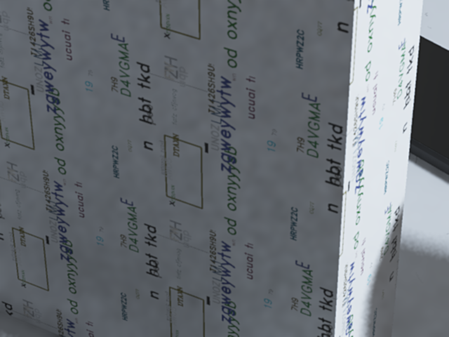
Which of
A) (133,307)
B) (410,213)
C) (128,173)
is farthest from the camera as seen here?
(410,213)

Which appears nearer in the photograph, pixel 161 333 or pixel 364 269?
pixel 364 269

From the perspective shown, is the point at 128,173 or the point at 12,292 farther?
the point at 12,292

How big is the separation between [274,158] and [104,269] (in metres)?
0.103

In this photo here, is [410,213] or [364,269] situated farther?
[410,213]

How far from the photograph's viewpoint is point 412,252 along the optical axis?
630 mm

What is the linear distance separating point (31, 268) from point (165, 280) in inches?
2.48

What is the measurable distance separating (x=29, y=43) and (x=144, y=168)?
5.7 cm

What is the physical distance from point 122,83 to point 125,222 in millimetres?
61

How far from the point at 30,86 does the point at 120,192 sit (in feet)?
0.157

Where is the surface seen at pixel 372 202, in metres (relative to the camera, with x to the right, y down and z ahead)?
(0.049, 0.011, 0.505)

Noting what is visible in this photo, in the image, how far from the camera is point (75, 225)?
0.548 meters

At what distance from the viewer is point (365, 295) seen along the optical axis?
533 millimetres

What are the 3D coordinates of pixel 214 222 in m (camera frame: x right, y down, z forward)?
(-0.003, 0.018, 0.511)

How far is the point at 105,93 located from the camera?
1.646 feet

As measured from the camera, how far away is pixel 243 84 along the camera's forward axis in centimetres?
46.9

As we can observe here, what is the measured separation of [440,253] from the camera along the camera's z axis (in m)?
0.629

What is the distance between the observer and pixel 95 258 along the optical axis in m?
0.553

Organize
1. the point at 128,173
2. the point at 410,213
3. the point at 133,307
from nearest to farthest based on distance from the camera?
the point at 128,173
the point at 133,307
the point at 410,213

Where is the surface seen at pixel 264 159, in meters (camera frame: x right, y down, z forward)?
(0.013, -0.003, 0.483)

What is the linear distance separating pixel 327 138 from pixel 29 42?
0.110 m

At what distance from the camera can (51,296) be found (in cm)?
57.9

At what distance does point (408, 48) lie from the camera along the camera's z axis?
0.490 metres
